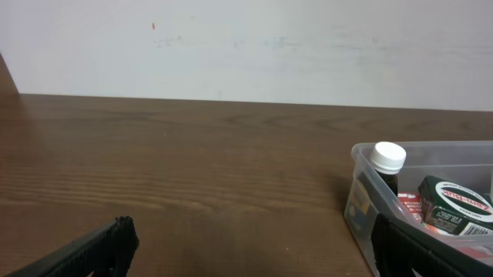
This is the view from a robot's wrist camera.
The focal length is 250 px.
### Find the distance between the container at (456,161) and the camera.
31.0 cm

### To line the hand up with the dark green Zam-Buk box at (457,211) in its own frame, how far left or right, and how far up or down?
right by 20.9 cm, down by 10.1 cm

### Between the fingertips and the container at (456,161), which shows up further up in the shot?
the container at (456,161)

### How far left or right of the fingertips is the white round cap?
right by 13.4 cm

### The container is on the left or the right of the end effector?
right

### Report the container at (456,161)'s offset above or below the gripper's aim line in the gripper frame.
down by 8.9 cm

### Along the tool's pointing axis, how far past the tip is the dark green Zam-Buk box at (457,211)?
12.0 cm

